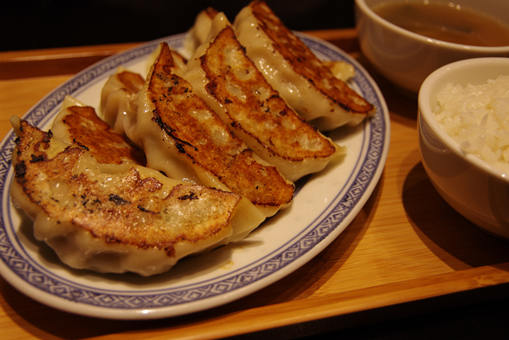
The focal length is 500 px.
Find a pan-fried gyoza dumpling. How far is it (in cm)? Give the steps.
Position in the image: (118, 208)
Edge pixels: (13, 179), (242, 237)
Apparent size = √((242 - 13)² + (237 - 179)²) = 236 px
Physical size ≈ 9.5 cm
Depth = focal length × physical size / apparent size = 500 × 9.5 / 236 = 20.1 cm
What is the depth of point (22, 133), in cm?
21.8
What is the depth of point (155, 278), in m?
0.204
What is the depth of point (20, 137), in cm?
21.7
